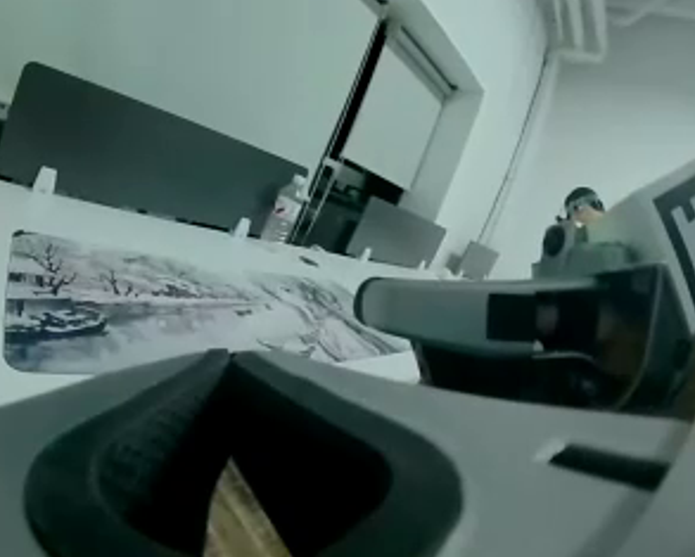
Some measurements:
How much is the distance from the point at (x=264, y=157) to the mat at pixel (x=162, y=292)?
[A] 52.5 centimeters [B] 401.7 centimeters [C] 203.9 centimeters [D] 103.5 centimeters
[A]
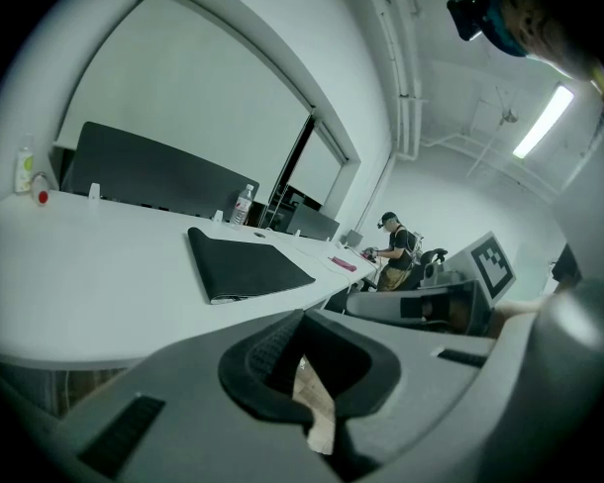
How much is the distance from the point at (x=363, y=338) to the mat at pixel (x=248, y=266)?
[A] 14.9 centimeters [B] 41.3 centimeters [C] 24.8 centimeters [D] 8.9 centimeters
[B]
